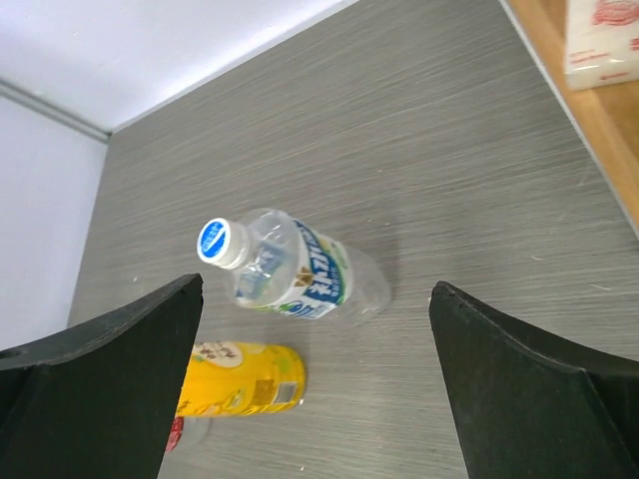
Q: Perspective aside, which is smaller, the bottle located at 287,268 or the cap located at 223,239?
A: the cap
Q: How must the cap located at 223,239 translate in the camera frame (left/right, up/down, forward/back) to arrive where the bottle located at 287,268 is? I need it in centimeters.
A: right by 3.8 centimeters, then down by 2.0 centimeters, then forward by 2.2 centimeters
